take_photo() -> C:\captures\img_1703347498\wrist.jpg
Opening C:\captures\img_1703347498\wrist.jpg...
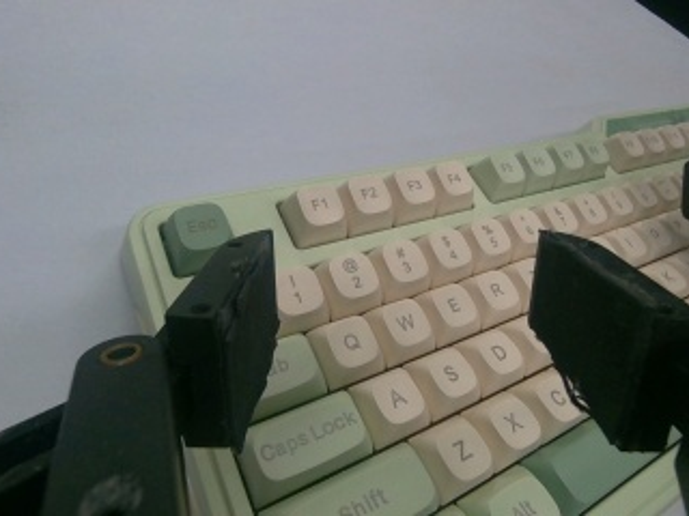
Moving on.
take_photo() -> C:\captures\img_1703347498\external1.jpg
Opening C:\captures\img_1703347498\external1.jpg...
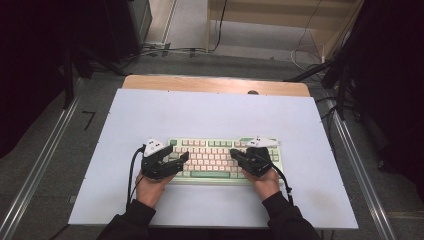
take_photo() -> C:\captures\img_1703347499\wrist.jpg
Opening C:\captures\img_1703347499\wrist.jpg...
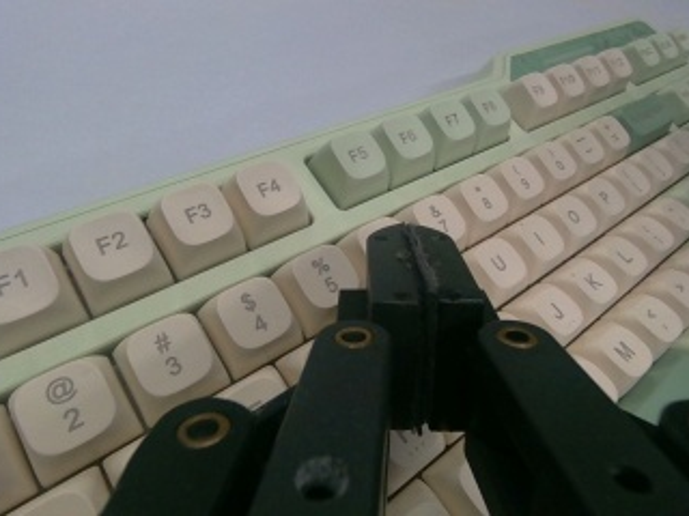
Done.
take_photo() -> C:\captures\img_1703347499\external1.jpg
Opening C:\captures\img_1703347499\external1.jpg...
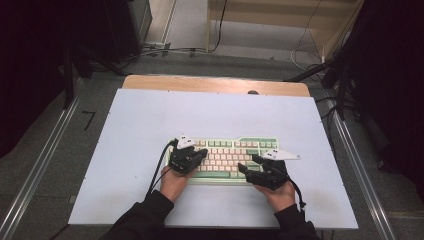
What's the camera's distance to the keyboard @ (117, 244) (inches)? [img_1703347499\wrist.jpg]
3.9 inches from the camera.
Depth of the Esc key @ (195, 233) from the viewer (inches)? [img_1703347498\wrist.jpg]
Approximately 5.2 inches.
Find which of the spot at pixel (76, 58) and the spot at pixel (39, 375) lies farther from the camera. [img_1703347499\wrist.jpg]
The spot at pixel (76, 58) is deeper.
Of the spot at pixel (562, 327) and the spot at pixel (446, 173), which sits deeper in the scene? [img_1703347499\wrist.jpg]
My answer is the spot at pixel (446, 173).
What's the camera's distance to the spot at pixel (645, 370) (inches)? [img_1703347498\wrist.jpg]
Approximately 2.7 inches.
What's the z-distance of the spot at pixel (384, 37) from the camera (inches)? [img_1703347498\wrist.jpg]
Maybe 12.3 inches.
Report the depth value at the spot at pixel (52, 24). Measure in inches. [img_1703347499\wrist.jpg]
7.4 inches.
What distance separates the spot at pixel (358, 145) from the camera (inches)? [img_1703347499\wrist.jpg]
I'd estimate 5.2 inches.
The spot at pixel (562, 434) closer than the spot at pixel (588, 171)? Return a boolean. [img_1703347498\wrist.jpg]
True
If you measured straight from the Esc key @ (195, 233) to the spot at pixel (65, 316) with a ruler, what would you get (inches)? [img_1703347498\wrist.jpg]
Around 2.2 inches, point to point.
